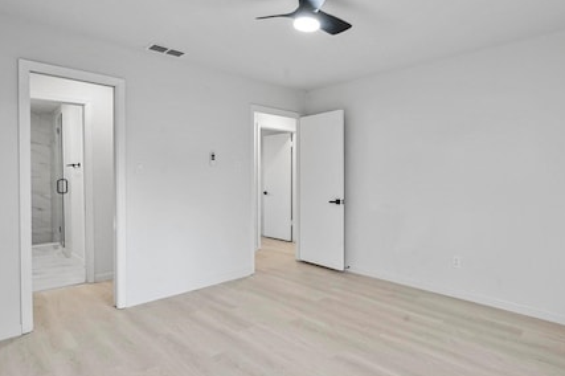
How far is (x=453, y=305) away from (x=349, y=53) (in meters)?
2.78

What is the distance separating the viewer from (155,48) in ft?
11.9

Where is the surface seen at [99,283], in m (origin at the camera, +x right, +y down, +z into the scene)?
(-2.14, 1.14, 4.55)

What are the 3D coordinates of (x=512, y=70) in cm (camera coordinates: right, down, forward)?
(219, -111, 303)

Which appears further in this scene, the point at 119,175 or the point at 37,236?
the point at 37,236

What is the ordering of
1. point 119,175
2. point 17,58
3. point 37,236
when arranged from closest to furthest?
1. point 17,58
2. point 119,175
3. point 37,236

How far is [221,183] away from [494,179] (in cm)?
305

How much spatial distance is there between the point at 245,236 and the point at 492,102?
128 inches

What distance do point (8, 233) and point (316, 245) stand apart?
329 cm

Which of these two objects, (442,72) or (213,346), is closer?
(213,346)

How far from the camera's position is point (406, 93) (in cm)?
393

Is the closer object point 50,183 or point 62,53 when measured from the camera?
point 62,53

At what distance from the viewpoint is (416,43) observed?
3188 millimetres

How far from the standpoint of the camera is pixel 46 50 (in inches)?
127

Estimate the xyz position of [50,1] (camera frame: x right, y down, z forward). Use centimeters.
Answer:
(-166, -137, 277)

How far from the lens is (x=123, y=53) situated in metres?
3.63

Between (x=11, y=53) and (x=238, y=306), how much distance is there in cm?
287

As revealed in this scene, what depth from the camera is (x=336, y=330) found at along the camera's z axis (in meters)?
2.92

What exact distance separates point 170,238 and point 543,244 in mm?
3712

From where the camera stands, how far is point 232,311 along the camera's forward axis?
3.44 m

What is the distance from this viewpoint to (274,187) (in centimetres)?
723

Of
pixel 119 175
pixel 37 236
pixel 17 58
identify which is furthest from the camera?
pixel 37 236

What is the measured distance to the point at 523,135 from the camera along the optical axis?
2.98 meters
